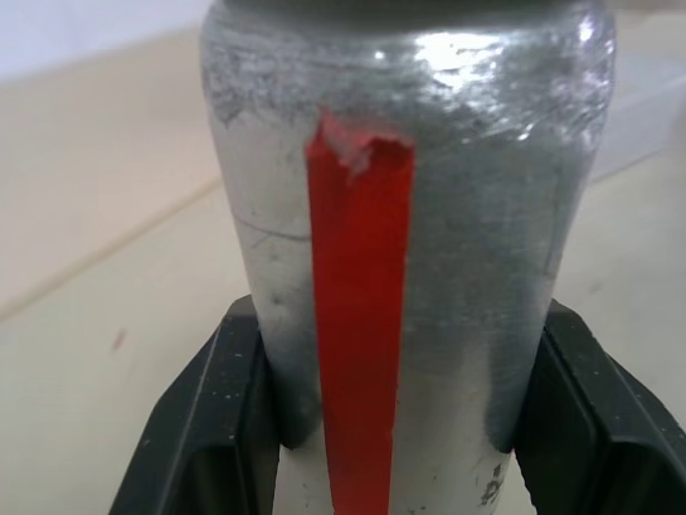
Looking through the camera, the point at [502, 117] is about 5.3 cm away.
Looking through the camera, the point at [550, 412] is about 6.8 cm away.
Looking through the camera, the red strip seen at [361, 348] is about 6.0 cm away.
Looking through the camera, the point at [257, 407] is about 6.4 cm away.
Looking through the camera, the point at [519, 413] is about 7.5 cm away.
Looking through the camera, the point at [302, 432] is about 7.4 cm away.
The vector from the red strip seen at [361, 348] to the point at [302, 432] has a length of 2.2 cm.
